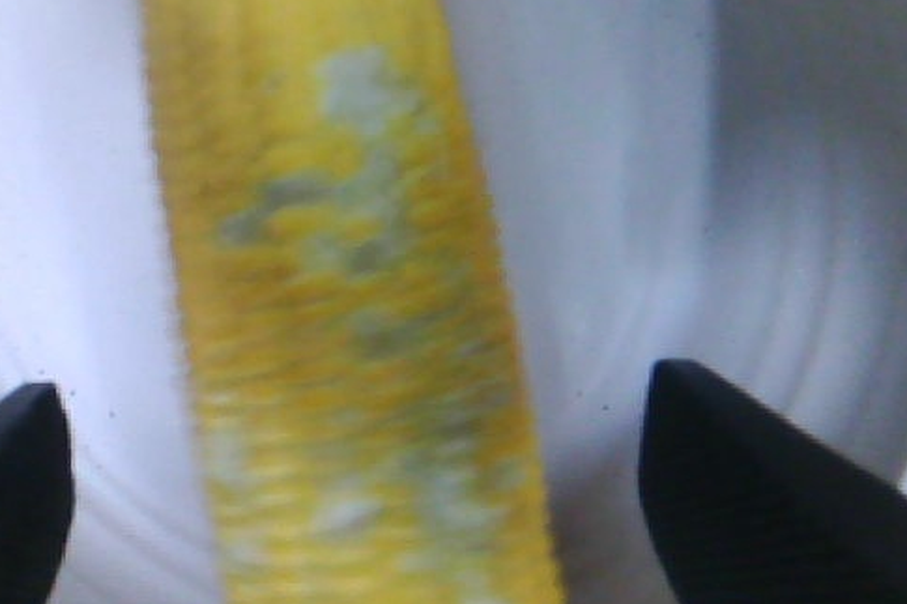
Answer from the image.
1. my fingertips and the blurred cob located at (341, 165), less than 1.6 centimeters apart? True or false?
False
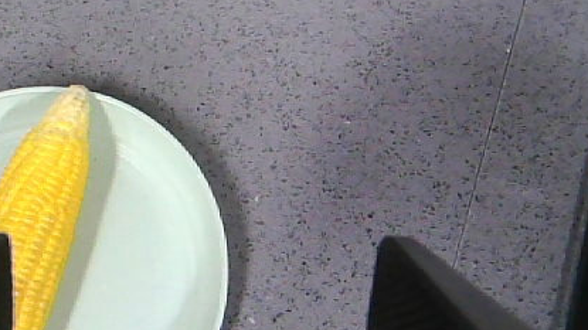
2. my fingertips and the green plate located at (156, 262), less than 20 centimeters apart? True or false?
False
